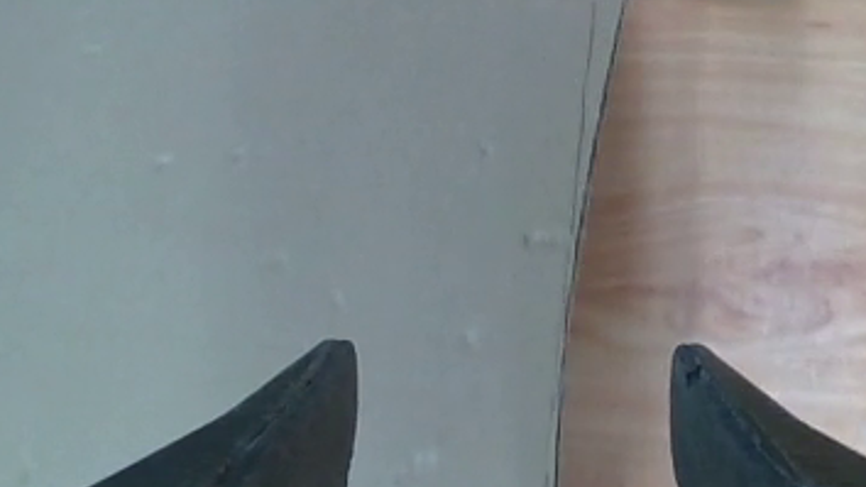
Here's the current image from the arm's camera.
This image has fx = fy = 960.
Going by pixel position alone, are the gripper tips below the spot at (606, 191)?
yes
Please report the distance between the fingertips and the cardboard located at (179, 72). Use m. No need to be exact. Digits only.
0.18
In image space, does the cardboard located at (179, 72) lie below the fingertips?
no
